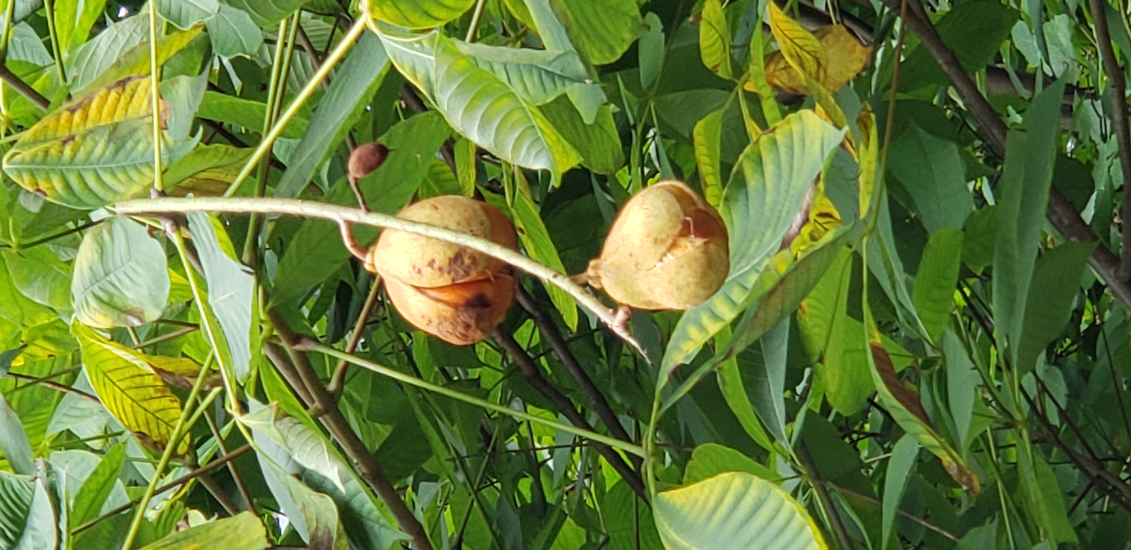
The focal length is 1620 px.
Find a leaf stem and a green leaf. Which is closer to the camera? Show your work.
Leaf stem: pixel (393, 224), depth ≈ 37.3 cm
Green leaf: pixel (1023, 215), depth ≈ 50.5 cm
Comparison: 37.3 < 50.5
Answer: leaf stem
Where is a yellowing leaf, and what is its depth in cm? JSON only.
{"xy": [130, 389], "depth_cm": 53.3}
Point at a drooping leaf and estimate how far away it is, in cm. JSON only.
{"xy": [758, 220], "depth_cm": 38.8}
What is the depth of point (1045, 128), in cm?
49.1
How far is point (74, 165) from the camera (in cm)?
45.9
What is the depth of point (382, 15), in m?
0.378
